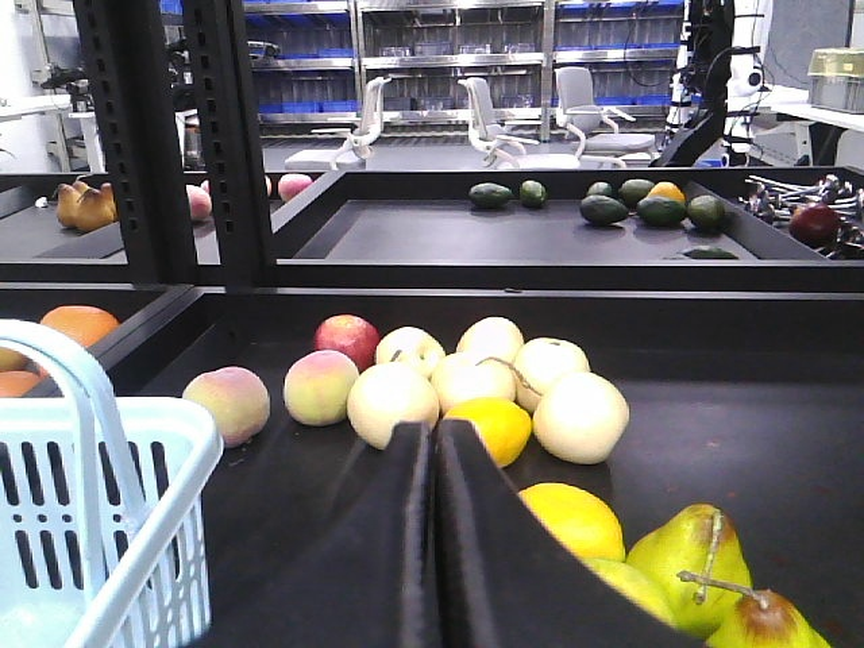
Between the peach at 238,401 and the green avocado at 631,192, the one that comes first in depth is the peach.
